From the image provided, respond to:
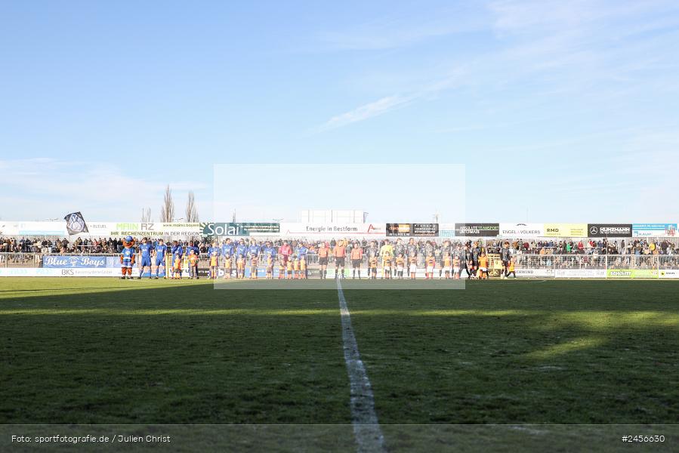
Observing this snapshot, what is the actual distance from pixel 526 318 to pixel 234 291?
1130cm

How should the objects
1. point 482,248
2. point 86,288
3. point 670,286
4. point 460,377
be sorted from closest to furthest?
1. point 460,377
2. point 86,288
3. point 670,286
4. point 482,248

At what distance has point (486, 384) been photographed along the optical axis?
18.4 feet

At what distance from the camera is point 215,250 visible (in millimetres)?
36125

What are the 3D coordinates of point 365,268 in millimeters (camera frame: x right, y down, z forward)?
(1580, 2579, 40500)

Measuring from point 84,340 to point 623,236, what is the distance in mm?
50304

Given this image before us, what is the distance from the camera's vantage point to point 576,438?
4020mm

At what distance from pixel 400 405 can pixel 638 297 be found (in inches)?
630

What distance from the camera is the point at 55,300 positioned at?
51.8 feet

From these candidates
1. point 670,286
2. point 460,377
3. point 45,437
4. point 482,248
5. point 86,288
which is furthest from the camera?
point 482,248

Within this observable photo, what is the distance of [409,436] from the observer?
402 centimetres

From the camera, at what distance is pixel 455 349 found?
7676 millimetres

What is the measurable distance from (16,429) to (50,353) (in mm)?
3344

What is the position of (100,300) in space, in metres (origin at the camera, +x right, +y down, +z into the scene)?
(-5.84, 1.80, 16.05)

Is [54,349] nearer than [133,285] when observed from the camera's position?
Yes

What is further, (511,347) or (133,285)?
(133,285)

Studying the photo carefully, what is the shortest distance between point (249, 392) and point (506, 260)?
32013 mm

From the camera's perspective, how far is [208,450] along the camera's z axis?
3.76 m

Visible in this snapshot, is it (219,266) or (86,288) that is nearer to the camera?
(86,288)

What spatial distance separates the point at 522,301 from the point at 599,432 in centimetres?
1262

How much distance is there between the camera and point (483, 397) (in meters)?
5.12

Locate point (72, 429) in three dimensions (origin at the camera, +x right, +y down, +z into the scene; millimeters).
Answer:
(-1691, 1288, 4164)

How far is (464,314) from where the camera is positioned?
12.6 metres
